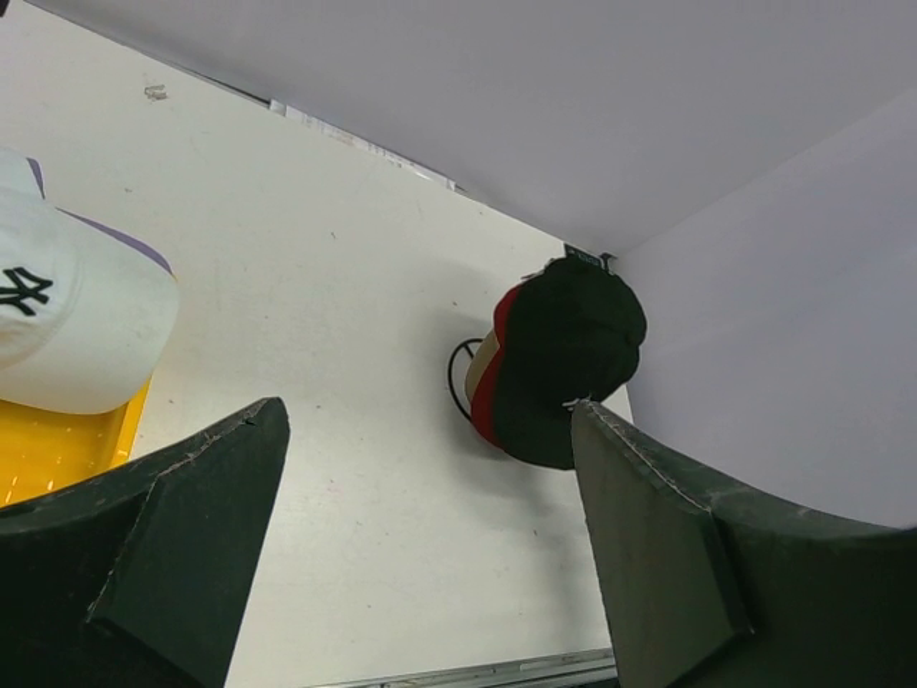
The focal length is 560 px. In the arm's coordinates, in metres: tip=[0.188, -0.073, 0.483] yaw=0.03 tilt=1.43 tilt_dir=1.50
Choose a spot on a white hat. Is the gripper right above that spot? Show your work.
White hat: pixel (88, 294)
Going straight down, the gripper lands at: (110, 580)
Error right in the image ≈ -0.089 m
Error up in the image ≈ 0.203 m
Image right, in the arm's axes = (cos(yaw), sin(yaw)) = (cos(0.03), sin(0.03)) = (1.000, 0.030)
Image up, in the arm's axes = (-sin(yaw), cos(yaw)) = (-0.030, 1.000)
Move = error right · image right + error up · image up = -0.089 · (1.000, 0.030) + 0.203 · (-0.030, 1.000) = (-0.095, 0.200) m
Target = tip + move = (0.188, -0.073) + (-0.095, 0.200) = (0.093, 0.127) m
Length of the move = √((-0.095)² + 0.200²) = 0.221 m
Lined up (within 0.02 m)? 0.221 ≥ 0.02, so no
